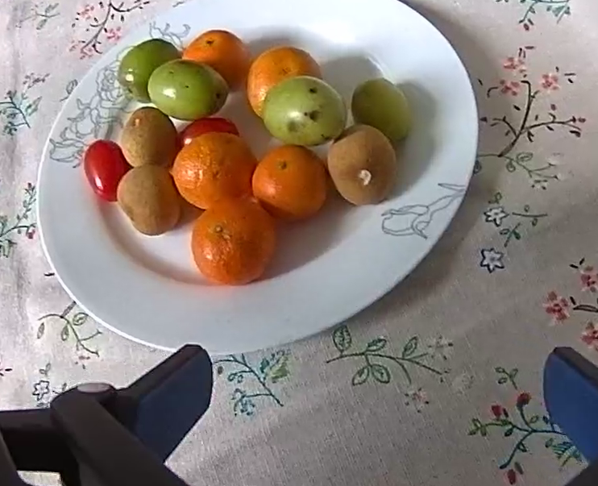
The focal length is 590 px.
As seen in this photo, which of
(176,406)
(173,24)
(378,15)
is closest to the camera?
(176,406)

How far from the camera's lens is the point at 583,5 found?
0.256 meters

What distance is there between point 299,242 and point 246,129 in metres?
0.065

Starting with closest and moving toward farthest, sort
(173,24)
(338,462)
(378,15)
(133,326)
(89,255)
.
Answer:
(338,462) < (133,326) < (89,255) < (378,15) < (173,24)

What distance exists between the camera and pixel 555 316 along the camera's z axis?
0.208 m

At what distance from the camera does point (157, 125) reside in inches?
10.03

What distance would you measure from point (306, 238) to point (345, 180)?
0.093 ft

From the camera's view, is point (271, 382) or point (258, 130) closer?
point (271, 382)

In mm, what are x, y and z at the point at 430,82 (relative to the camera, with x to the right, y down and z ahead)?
(58, -72, 257)

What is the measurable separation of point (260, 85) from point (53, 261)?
11.8 cm

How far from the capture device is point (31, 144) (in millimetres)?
308

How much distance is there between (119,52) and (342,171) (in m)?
0.157

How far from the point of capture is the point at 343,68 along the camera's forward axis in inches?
10.95

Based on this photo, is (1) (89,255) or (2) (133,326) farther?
(1) (89,255)

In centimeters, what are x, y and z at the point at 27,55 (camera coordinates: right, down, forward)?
(-17.7, -11.6, 34.3)

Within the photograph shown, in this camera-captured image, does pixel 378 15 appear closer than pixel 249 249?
No

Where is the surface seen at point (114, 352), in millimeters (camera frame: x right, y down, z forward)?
(-78, 46, 240)

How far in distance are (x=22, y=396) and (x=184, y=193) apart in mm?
116

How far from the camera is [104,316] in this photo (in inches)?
9.06

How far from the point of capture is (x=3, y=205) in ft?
0.958

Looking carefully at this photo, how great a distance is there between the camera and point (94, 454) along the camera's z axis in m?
0.075

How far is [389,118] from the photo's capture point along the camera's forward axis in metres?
0.240

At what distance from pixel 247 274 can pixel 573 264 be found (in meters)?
0.125
